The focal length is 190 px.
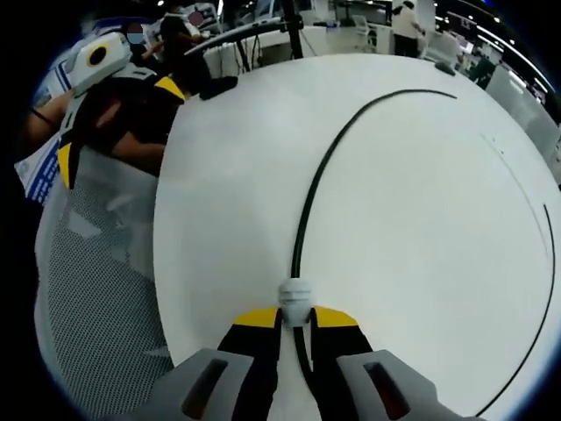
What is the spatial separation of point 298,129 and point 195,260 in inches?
7.80

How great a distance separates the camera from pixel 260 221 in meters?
0.170

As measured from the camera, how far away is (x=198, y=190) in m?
0.204

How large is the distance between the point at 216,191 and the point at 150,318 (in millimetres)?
181

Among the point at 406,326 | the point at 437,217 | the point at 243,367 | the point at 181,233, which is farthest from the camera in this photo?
the point at 181,233

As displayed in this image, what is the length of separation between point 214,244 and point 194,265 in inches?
1.20

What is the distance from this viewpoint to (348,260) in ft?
0.465

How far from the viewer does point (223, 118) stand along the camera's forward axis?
10.75 inches

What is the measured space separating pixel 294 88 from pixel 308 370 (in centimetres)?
40.2

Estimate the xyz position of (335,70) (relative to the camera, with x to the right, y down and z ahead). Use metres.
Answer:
(0.107, -0.340, 0.318)

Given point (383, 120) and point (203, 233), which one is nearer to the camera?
point (203, 233)

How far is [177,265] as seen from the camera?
6.45 inches

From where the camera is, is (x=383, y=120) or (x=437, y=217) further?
(x=383, y=120)

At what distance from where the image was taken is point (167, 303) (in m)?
0.147

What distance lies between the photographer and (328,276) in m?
0.139

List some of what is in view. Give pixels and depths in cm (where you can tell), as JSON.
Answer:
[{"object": "cable", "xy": [308, 202]}, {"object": "gland", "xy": [296, 298], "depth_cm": 10.8}]

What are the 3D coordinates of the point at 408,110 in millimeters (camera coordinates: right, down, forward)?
(199, -179, 220)

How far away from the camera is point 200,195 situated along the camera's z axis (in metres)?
0.199
